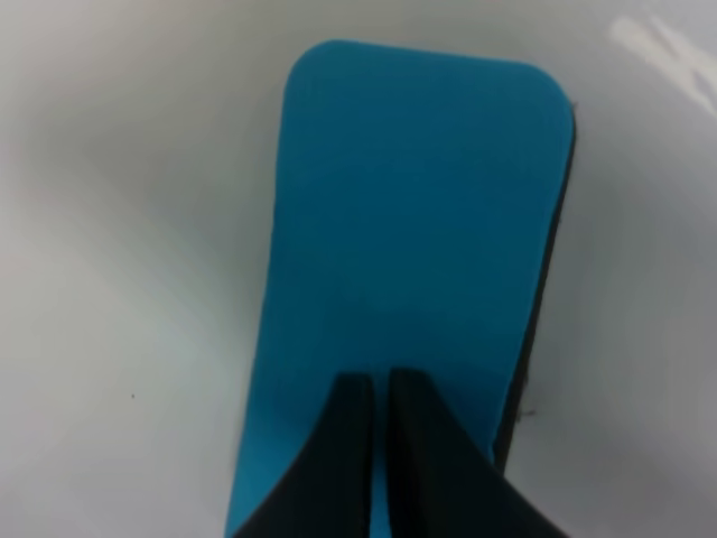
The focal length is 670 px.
- Quick one: depth of the spot at pixel (627, 407)?
(1) 121 millimetres
(2) 67 millimetres
(3) 37 millimetres
- (1) 121 millimetres
- Quick one: depth of the spot at pixel (384, 447)?
(1) 169 millimetres
(2) 109 millimetres
- (2) 109 millimetres
- Quick one: depth of the spot at pixel (640, 177)?
(1) 116 millimetres
(2) 44 millimetres
(3) 27 millimetres
(4) 71 millimetres
- (1) 116 millimetres
